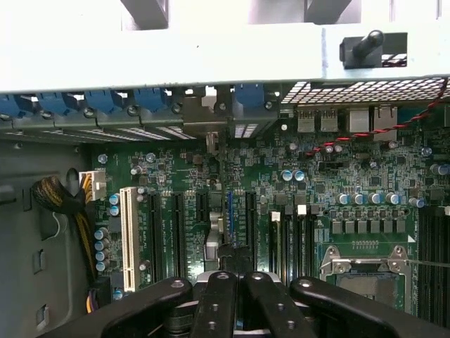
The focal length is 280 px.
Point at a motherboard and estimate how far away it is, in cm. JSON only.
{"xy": [332, 215], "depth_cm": 23.0}
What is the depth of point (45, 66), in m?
0.084
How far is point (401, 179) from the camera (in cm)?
22.7
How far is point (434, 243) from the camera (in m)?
0.227
